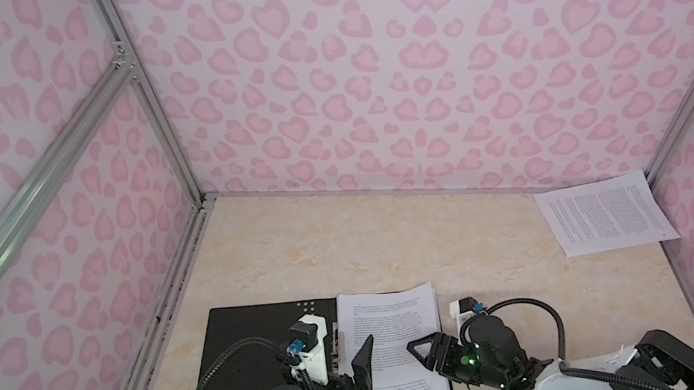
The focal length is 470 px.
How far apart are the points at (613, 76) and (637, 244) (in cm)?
40.1
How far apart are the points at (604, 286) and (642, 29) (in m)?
0.541
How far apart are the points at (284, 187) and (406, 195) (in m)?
0.328
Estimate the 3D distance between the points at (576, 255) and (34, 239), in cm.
106.7
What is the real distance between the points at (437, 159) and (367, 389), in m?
0.688
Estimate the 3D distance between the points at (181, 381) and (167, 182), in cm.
49.4
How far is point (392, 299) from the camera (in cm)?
101.5
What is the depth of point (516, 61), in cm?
99.8
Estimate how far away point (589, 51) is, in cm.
98.1
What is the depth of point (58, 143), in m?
0.764
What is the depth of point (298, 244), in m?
1.129
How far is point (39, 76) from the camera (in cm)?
74.9
